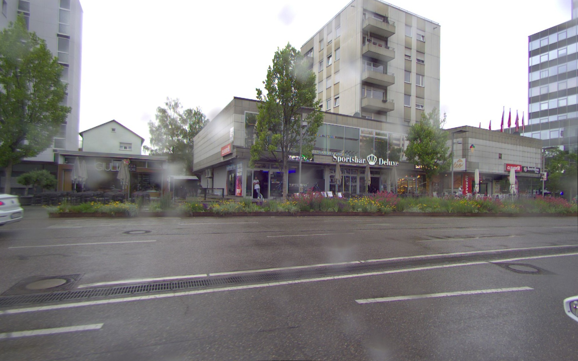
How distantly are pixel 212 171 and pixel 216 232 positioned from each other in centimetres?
2575

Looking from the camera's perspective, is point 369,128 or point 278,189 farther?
point 369,128

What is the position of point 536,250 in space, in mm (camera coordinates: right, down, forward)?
(6015, 1606, 7287)

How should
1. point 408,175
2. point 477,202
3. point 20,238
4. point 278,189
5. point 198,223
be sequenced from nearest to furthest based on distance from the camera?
point 20,238, point 198,223, point 477,202, point 278,189, point 408,175

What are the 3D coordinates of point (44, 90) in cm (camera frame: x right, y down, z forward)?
(-1206, -435, 1449)

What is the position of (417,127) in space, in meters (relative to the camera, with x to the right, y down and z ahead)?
(11.93, -4.99, 27.93)

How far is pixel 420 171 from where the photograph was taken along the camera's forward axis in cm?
3394

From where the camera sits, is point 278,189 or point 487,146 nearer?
point 278,189

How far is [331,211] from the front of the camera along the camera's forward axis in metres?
15.0

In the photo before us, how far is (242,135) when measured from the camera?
23.6m

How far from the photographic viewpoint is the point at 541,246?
26.0 ft

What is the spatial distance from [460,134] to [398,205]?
2006 centimetres

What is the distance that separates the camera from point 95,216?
39.0ft

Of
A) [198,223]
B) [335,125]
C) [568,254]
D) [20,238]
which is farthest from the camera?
[335,125]

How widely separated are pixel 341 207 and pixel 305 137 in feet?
39.7

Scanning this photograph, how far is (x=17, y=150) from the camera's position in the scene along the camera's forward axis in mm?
15254

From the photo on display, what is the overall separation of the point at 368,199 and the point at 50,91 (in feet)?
56.4

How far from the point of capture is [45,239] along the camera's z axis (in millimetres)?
7542

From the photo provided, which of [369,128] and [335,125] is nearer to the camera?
[335,125]

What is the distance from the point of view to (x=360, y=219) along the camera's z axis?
13.0 meters

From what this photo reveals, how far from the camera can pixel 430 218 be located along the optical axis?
1397 cm

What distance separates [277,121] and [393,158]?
1854 centimetres

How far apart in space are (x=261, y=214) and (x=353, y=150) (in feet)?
55.9
